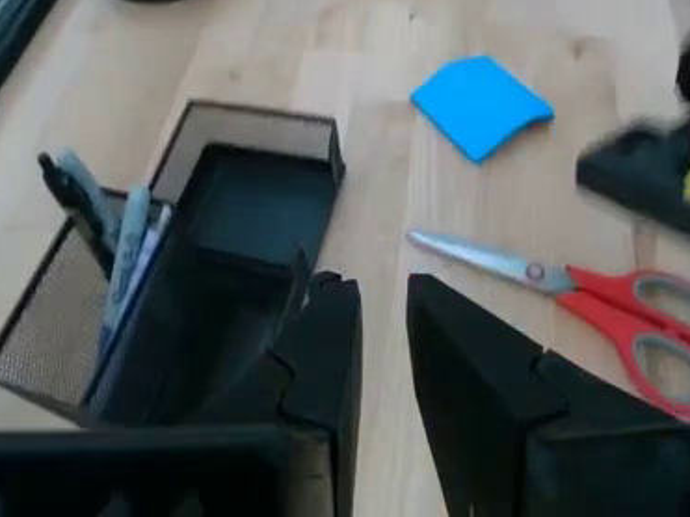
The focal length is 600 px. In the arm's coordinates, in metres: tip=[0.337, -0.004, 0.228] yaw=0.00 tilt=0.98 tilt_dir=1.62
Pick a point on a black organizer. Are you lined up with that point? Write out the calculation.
Black organizer: pixel (263, 129)
Spot straight below the gripper: (382, 504)
Error right in the image: about -0.066 m
Error up in the image: about 0.218 m
Image right, in the arm's axes = (cos(yaw), sin(yaw)) = (cos(0.00), sin(0.00)) = (1.000, 0.000)
Image up, in the arm's axes = (-sin(yaw), cos(yaw)) = (0.000, 1.000)
Move = error right * image right + error up * image up = -0.066 * (1.000, 0.000) + 0.218 * (0.000, 1.000) = (-0.066, 0.218) m
Target = tip + move = (0.337, -0.004) + (-0.066, 0.218) = (0.271, 0.214) m
Length of the move = sqrt((-0.066)^2 + 0.218^2) = 0.228 m
Lined up (within 0.02 m)? 0.228 >= 0.02, so no
